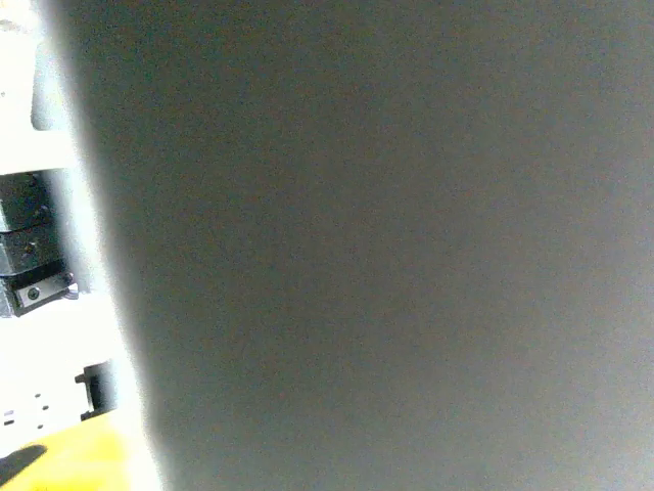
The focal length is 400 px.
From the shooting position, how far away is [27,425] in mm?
405

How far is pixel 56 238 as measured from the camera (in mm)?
194

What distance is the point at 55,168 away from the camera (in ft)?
0.636

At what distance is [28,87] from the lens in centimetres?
18.8

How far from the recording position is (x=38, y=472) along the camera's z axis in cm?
5.8

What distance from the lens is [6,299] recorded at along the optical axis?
0.603 feet

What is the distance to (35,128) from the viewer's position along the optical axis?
191 millimetres

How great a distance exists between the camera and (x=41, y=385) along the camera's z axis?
40.9 centimetres
